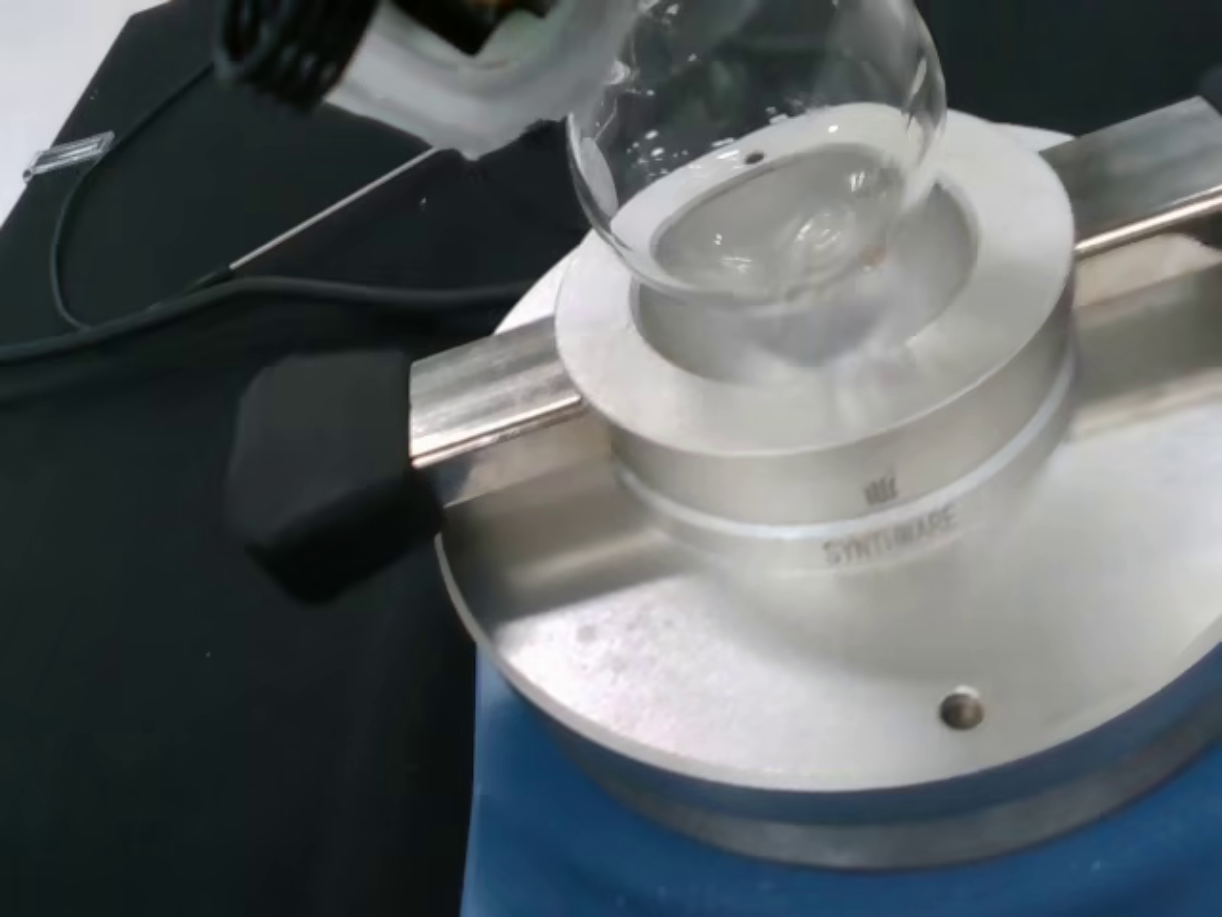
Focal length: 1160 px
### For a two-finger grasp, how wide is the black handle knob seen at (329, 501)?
2.9 centimetres.

